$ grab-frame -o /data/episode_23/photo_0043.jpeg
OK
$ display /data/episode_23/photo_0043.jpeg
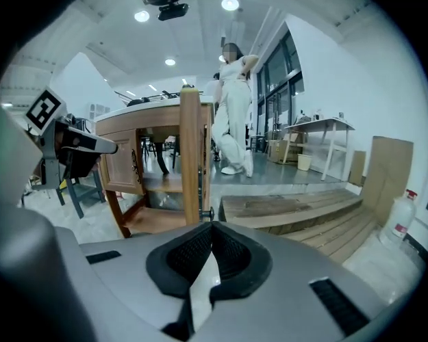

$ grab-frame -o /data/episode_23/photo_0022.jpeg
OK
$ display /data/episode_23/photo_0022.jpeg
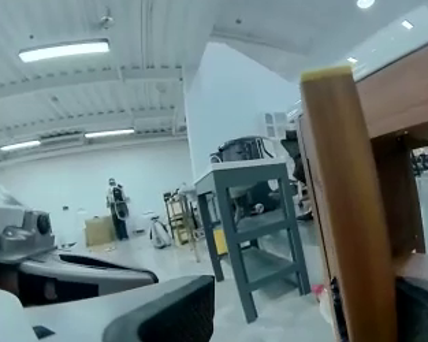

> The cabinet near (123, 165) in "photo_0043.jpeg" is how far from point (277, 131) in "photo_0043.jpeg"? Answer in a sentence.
It's about 4.07 metres.
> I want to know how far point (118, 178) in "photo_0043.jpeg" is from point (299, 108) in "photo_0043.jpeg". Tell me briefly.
Looks like 3.70 metres.
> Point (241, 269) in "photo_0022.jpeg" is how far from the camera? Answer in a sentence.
I'd say 0.89 metres.
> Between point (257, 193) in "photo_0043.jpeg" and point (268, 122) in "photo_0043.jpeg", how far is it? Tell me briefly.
Looks like 4.06 metres.
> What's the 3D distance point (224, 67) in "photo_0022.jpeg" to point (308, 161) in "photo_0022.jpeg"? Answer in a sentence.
It comes to 4.11 metres.
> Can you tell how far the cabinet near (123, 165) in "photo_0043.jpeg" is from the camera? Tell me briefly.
0.38 metres, roughly.
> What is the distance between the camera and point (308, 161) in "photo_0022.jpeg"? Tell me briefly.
0.30 metres from the camera.
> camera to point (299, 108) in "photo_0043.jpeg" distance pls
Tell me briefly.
2.10 metres from the camera.
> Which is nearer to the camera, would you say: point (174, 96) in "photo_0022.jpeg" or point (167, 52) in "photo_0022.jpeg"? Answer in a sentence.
Point (167, 52) in "photo_0022.jpeg" is closer to the camera.
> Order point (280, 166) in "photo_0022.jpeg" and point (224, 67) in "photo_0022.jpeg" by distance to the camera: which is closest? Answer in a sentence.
It looks like point (280, 166) in "photo_0022.jpeg" is nearer.
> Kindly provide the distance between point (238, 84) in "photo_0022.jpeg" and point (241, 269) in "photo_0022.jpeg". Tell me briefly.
About 3.72 metres, straight-line.
